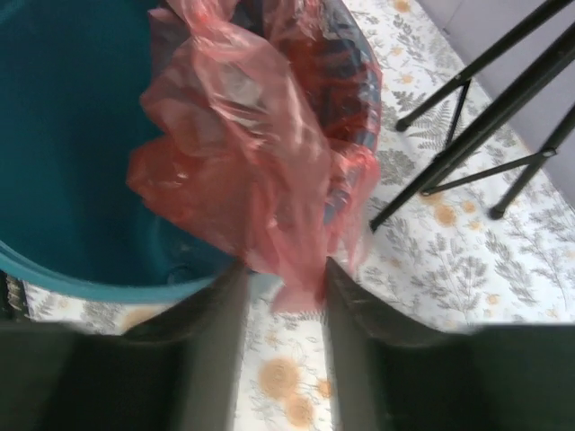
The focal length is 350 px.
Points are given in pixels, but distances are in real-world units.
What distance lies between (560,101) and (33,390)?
61.3cm

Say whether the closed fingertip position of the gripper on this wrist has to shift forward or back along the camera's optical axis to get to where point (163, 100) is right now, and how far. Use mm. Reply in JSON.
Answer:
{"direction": "forward", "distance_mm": 30}

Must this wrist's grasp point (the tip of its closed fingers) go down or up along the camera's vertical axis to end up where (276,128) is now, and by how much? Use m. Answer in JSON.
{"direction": "up", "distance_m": 0.054}

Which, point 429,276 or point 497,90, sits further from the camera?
point 497,90

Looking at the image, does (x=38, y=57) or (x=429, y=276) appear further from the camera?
(x=429, y=276)

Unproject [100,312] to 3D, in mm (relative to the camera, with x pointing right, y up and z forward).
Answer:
(-220, -109, 410)

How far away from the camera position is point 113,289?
159mm

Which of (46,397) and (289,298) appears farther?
(289,298)

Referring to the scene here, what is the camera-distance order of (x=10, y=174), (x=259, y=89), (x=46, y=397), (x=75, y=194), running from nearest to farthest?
(x=46, y=397)
(x=259, y=89)
(x=10, y=174)
(x=75, y=194)

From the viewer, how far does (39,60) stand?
0.255 metres

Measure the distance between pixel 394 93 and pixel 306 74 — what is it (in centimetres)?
36.3

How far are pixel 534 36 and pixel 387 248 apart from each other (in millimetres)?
350

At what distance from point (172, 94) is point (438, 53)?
1.799 ft

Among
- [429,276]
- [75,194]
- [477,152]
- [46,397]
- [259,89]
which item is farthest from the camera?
[477,152]

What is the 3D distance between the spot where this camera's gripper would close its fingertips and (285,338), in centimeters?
28.9

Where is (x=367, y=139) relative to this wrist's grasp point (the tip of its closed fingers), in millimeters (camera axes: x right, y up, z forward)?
(44, 62, 39)

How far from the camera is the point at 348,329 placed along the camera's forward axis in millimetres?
77

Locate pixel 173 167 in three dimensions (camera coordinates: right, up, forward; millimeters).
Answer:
(-60, 27, 185)

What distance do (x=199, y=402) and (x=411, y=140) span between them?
0.518m

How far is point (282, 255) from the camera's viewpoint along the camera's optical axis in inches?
5.43

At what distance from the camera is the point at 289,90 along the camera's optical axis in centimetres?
13.8

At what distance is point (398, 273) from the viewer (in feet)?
1.465

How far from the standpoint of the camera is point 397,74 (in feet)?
1.828

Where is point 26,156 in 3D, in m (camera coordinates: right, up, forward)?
(-0.192, 0.046, 0.256)

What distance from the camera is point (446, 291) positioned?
1.452 feet

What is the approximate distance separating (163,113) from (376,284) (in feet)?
1.119

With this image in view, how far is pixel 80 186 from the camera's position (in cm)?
30.5
